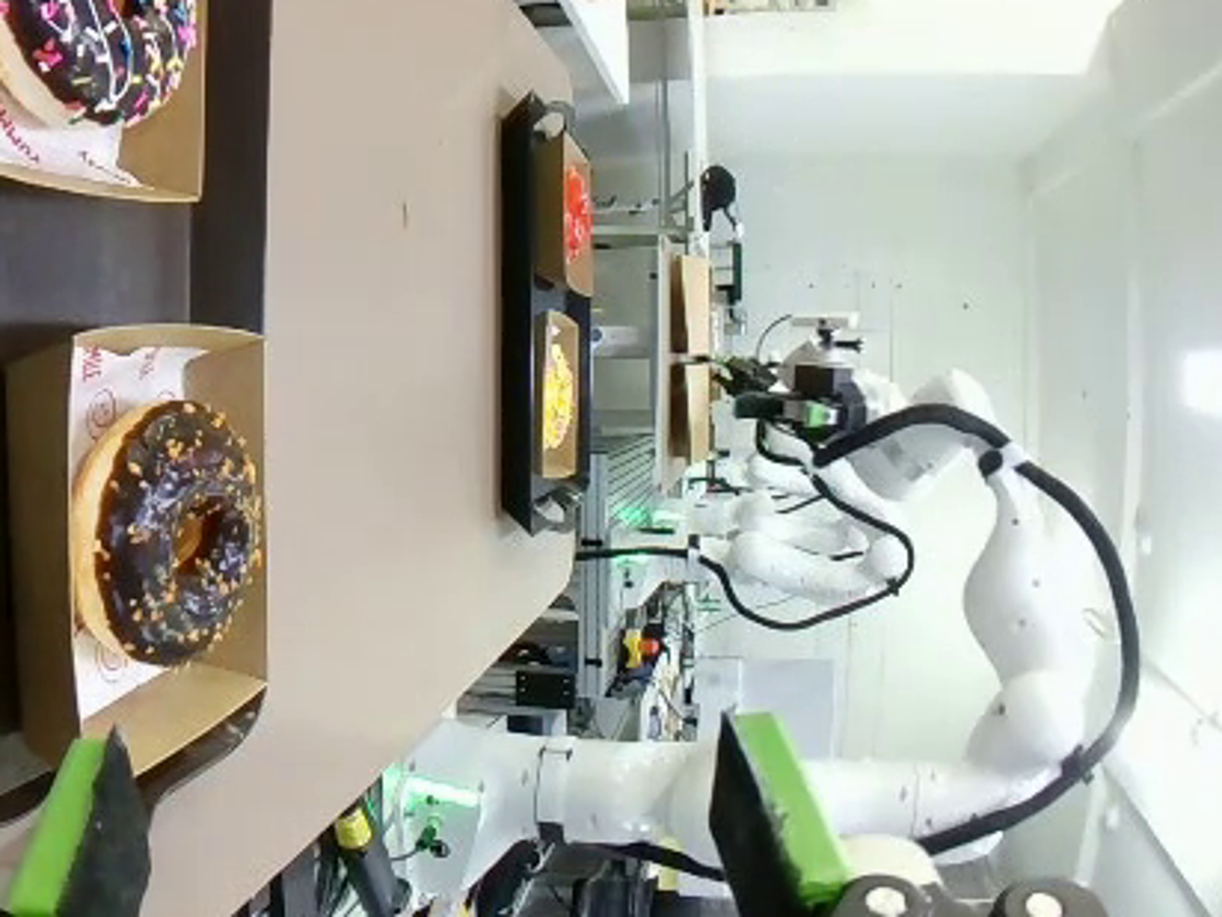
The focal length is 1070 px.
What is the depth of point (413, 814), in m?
1.05
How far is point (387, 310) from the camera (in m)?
0.65
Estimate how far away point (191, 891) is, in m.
0.42
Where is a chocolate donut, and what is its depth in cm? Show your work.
Pixel: (170, 508)
Edges: (167, 405), (167, 663)
Size in pixels = 663 - 405 = 258 px
Actual size ~ 8.9 cm
Depth = focal length * actual size / size in pixels = 1070 * 8.9 / 258 = 36.9 cm
